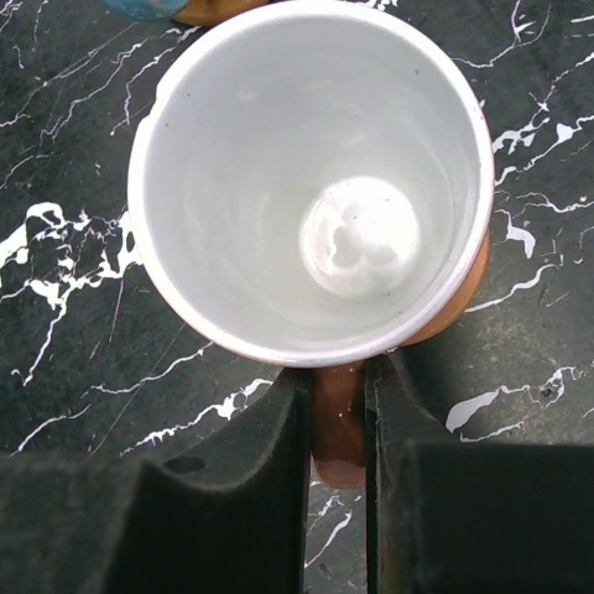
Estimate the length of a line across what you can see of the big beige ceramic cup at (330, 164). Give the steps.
Real span: about 7.9 cm
Opposite edges: (215, 341), (418, 32)
Span in pixels = sqrt((418 - 215)^2 + (341 - 32)^2) = 370 px
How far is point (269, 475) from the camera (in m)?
0.069
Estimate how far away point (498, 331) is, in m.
0.231
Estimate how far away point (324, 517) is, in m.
0.236
